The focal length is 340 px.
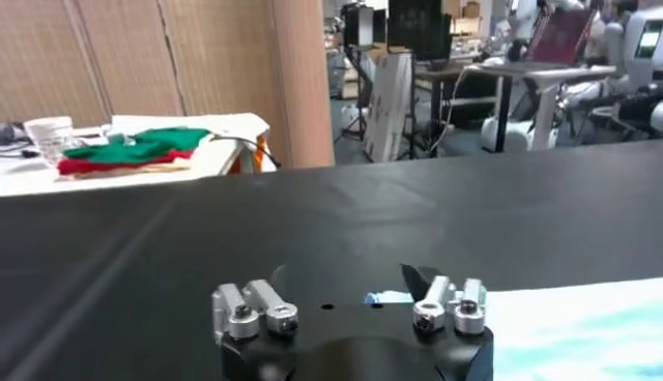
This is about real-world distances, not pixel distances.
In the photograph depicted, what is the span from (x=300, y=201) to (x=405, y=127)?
2.219 meters

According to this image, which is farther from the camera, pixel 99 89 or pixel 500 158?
pixel 99 89

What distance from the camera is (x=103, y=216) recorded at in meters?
0.465

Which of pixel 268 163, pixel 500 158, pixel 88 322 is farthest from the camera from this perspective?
pixel 268 163

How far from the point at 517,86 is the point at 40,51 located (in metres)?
3.311

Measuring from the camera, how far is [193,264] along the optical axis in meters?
0.348

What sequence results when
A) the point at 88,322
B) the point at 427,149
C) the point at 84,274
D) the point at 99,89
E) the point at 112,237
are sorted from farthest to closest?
1. the point at 427,149
2. the point at 99,89
3. the point at 112,237
4. the point at 84,274
5. the point at 88,322

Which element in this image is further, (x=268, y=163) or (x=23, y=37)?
(x=23, y=37)

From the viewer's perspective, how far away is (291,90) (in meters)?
1.695

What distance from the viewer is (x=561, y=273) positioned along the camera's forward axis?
0.966ft

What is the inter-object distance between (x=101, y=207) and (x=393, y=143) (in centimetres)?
224.6

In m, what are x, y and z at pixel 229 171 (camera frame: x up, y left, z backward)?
(0.064, 0.326, -1.077)

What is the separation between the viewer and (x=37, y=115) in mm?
1627

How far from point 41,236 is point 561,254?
594 millimetres

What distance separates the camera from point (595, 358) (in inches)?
8.35

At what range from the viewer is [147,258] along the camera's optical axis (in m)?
0.364

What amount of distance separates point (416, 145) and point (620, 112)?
1.121m

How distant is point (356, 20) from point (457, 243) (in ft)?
9.363

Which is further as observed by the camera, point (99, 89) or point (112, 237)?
point (99, 89)

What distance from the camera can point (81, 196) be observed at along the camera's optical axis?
54.0 cm

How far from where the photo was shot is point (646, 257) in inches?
12.04

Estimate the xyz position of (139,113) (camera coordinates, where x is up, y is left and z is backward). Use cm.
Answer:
(39.4, 97.5, -170.7)

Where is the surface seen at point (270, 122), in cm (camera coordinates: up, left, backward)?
(37.1, 33.1, -183.5)
